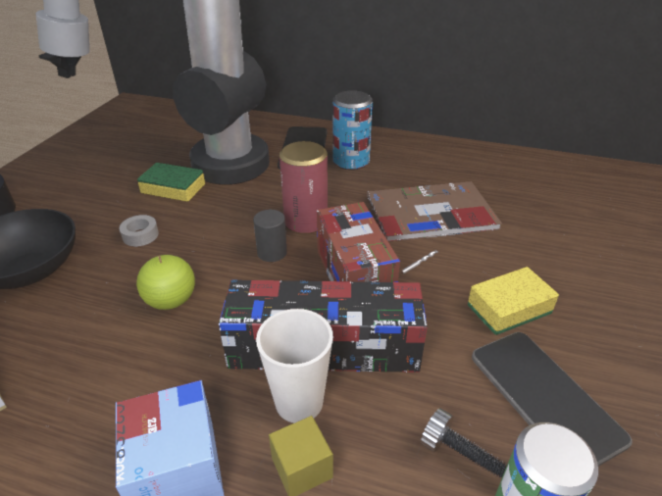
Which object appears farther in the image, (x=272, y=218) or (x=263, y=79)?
(x=263, y=79)

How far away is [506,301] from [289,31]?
2.185 ft

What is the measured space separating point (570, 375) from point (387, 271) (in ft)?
0.749

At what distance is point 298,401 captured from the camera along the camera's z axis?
0.494 meters

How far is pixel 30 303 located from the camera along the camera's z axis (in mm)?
657

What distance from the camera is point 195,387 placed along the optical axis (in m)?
0.478

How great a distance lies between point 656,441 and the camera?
1.663 feet

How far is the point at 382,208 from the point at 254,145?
0.270m

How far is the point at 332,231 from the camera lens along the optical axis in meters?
0.651

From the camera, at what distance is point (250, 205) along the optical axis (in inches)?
32.53

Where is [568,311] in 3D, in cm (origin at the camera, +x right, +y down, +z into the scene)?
(29.4, 7.8, 64.3)

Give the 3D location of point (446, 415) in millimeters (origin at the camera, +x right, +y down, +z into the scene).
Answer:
(109, 157, 490)

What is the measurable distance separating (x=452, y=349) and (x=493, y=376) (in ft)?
0.187

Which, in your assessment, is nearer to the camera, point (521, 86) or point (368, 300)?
point (368, 300)

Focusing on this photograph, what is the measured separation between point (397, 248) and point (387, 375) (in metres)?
0.223

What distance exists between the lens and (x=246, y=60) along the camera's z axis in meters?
0.828

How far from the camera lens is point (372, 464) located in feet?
1.608

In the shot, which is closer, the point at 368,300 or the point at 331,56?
the point at 368,300

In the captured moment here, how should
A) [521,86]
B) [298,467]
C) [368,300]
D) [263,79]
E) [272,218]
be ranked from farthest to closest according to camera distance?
[521,86]
[263,79]
[272,218]
[368,300]
[298,467]

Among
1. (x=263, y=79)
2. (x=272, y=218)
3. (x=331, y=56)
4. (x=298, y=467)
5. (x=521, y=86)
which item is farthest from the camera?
(x=331, y=56)

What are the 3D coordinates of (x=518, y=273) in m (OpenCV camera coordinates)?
(0.234, 0.032, 0.647)

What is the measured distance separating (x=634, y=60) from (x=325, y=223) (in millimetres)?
593

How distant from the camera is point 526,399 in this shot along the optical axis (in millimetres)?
535
